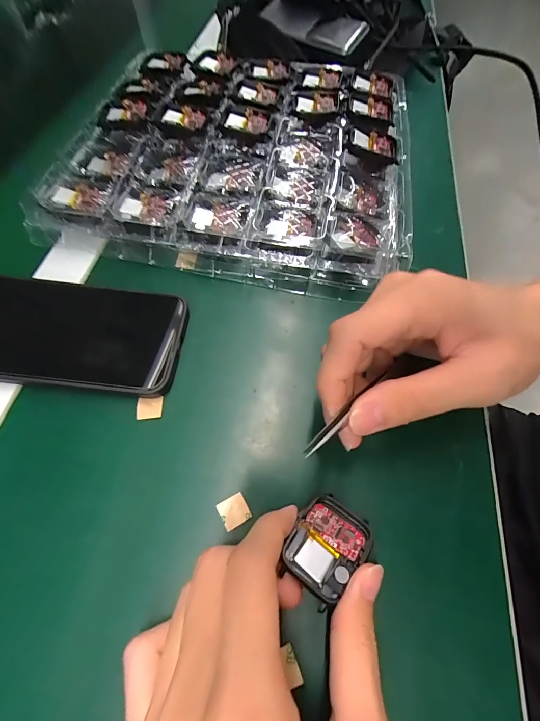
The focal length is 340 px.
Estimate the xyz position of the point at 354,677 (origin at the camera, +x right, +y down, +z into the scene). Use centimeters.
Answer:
(3.3, 12.3, 13.0)

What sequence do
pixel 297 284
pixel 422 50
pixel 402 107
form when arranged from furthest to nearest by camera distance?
pixel 422 50
pixel 402 107
pixel 297 284

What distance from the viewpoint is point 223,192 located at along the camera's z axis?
10.51 inches

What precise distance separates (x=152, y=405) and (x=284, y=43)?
43.1 centimetres

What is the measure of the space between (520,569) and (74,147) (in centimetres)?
56.7

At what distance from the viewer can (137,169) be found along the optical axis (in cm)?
27.6

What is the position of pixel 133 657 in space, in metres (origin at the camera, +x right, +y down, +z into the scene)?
(-0.057, 0.123, 0.140)

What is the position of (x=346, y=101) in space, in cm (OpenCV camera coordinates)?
(7.2, -24.4, 31.7)

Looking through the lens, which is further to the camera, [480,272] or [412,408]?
[480,272]

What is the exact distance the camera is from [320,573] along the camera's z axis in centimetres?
16.3

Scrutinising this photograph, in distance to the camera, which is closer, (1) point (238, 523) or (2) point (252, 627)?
(2) point (252, 627)

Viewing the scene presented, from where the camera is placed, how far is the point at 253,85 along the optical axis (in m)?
0.324

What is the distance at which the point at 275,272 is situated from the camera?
0.824 feet

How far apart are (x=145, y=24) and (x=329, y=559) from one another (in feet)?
5.276

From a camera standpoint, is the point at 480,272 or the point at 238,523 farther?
the point at 480,272

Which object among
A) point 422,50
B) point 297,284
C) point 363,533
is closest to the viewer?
point 363,533

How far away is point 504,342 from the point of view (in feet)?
0.528

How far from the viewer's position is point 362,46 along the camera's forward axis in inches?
13.99

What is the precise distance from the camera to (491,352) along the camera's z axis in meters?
0.161

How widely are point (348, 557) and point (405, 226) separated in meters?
0.225

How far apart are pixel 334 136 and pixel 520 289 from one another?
0.709 ft

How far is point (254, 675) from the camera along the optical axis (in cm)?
10.5

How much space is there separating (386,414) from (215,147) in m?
0.266
